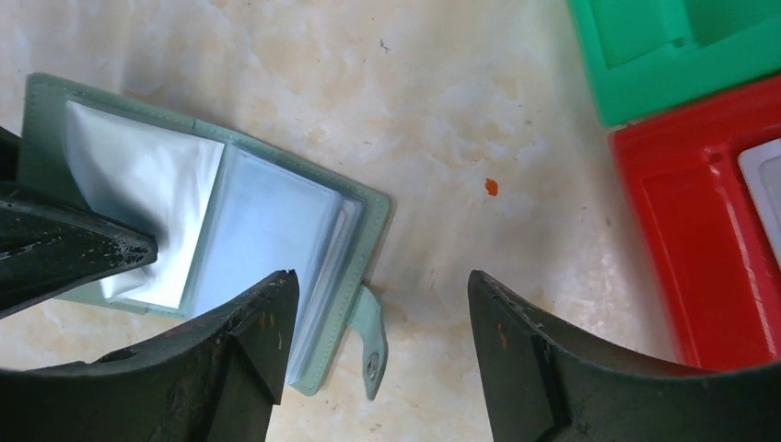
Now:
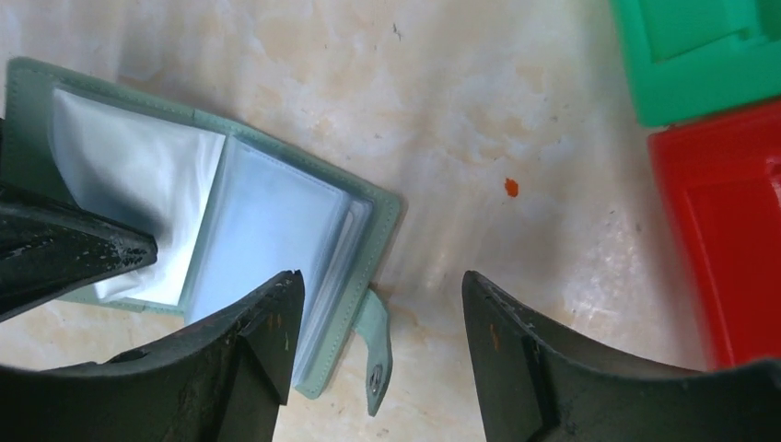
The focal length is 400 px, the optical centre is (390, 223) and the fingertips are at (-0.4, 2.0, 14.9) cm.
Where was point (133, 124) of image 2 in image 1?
[138, 133]
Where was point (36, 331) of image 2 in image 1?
[35, 339]
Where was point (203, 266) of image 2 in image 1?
[203, 268]
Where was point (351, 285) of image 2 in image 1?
[345, 282]
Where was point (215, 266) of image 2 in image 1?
[215, 268]
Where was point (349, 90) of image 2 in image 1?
[340, 100]
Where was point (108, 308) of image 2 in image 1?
[110, 311]
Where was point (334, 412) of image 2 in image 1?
[329, 408]
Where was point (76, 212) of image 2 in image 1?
[83, 211]
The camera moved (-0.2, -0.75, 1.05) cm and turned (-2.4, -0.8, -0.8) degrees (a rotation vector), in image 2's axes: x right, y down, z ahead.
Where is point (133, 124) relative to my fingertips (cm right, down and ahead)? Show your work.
Match in image 1: (138, 133)
Lens distortion: small
With the camera's turn undone = (138, 133) rotated by (2.4, 0.8, 0.8) degrees = (145, 113)
Parallax in x = 145 - 133 = 12 px
Pixels from centre = 145 - 390 = -245 px
Depth = (focal length * move right - pixels from centre * move ahead) / parallax = (400 * (-0.2) - (-245) * 1.05) / 12 = (-80 - (-257.25)) / 12 = 177.25 / 12 = 14.8 cm
Right of the camera: about -9.7 cm
Down from the camera: about -3.7 cm
Offset = (right, down, depth) - fingertips = (-9.7, -3.7, 14.8) - (-0.4, 2.0, 14.9) = (-9.3, -5.7, -0.1) cm
Between the fingers? no
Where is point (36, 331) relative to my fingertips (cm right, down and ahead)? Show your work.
Match in image 1: (35, 339)
Lens distortion: small
With the camera's turn undone = (35, 339) rotated by (2.4, 0.8, 0.8) degrees = (47, 315)
Parallax in y = 315 - 331 = -16 px
Pixels from centre = 315 - 223 = 92 px
Depth = (focal length * move down - pixels from centre * move ahead) / parallax = (400 * (-0.75) - 92 * 1.05) / (-16) = (-300 - 96.6) / (-16) = -396.6 / (-16) = 24.8 cm
Right of the camera: about -22.3 cm
Down from the camera: about 6.8 cm
Offset = (right, down, depth) - fingertips = (-22.3, 6.8, 24.8) - (-0.4, 2.0, 14.9) = (-21.9, 4.8, 9.9) cm
Between the fingers? no
